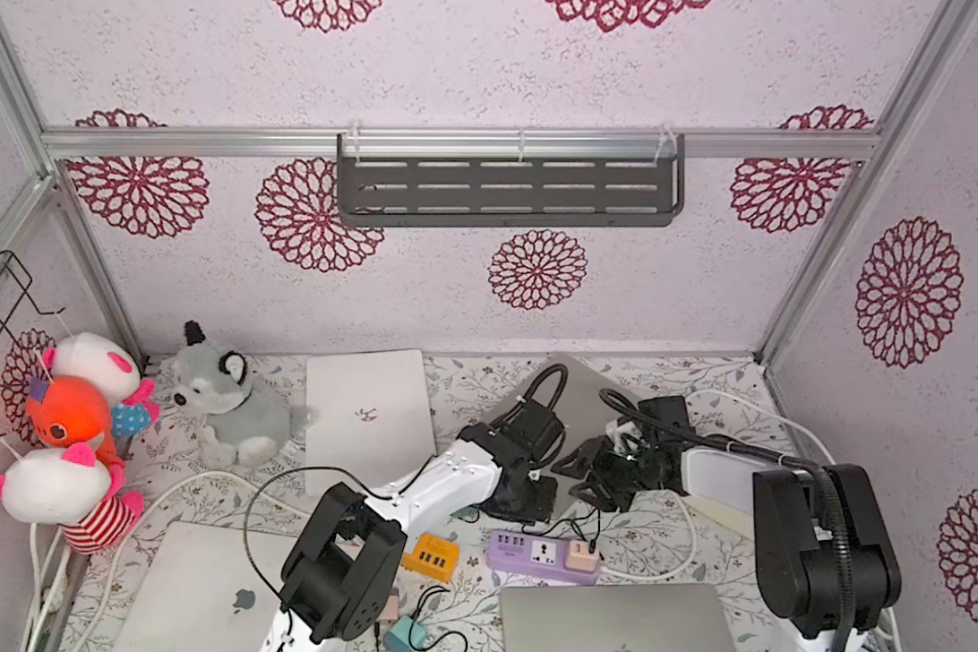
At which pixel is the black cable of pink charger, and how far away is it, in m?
(377, 632), 0.894 m
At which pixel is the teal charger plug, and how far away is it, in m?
(407, 638), 0.866 m
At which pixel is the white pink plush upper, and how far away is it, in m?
(97, 360), 0.956 m
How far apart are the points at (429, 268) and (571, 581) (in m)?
0.566
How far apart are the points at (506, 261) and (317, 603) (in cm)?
71.1
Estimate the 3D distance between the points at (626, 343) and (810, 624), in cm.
78.5
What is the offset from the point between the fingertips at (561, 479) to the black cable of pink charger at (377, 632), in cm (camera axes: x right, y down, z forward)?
-27.6, 19.3, -13.7
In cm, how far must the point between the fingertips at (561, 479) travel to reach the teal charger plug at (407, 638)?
34.6
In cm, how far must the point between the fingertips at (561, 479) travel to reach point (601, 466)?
10.7
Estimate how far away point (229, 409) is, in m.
0.981
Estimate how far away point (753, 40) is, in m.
0.859
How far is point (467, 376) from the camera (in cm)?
120.9
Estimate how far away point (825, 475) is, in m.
0.601
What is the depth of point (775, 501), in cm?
56.9
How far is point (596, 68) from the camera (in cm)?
88.5
